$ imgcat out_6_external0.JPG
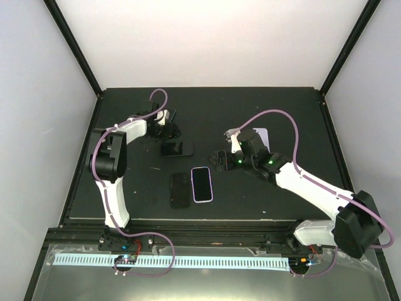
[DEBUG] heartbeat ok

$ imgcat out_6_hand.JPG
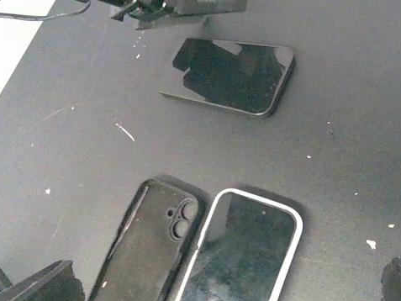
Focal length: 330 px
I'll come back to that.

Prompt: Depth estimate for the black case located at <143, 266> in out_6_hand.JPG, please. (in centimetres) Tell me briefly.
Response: Maybe 30.6 centimeters.

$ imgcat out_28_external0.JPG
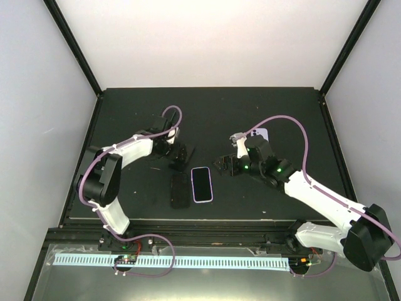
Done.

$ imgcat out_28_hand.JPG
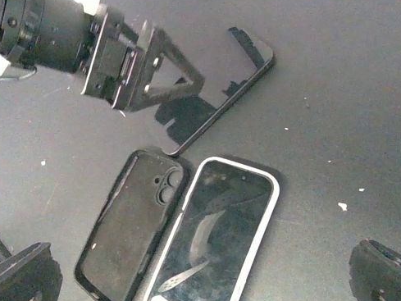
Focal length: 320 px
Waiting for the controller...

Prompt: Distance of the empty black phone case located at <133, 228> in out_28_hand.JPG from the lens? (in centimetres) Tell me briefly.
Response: Looks like 32.2 centimeters.

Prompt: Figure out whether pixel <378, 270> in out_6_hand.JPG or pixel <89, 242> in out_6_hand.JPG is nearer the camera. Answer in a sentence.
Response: The closer one is pixel <378, 270> in out_6_hand.JPG.

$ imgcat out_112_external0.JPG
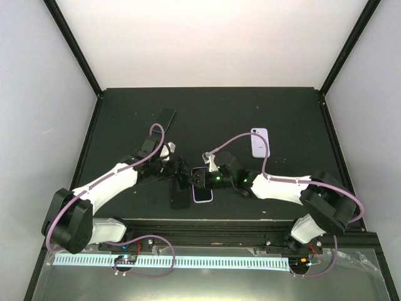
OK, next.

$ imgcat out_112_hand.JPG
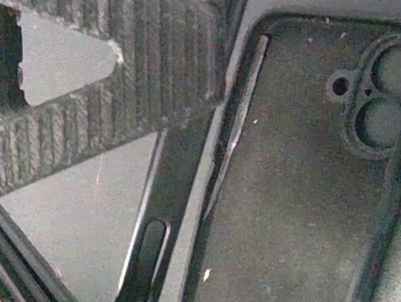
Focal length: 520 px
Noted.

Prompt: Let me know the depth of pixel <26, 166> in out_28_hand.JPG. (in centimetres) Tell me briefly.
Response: Somewhere near 44.3 centimeters.

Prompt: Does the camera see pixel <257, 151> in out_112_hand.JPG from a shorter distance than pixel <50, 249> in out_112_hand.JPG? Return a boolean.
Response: true

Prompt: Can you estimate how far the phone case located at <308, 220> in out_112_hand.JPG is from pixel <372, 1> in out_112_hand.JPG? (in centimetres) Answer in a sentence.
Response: That's roughly 8.0 centimeters.

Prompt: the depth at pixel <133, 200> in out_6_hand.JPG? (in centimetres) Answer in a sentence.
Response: The depth is 33.3 centimeters.

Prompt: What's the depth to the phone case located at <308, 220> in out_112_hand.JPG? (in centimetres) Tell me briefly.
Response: Around 19.8 centimeters.

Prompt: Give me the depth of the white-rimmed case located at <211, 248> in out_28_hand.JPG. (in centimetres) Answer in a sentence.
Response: I'd estimate 27.4 centimeters.

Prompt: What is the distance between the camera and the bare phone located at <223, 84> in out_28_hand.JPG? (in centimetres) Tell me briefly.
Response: Around 32.9 centimeters.

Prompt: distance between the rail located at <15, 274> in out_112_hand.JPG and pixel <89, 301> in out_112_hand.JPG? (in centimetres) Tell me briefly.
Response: Looks like 10.6 centimeters.

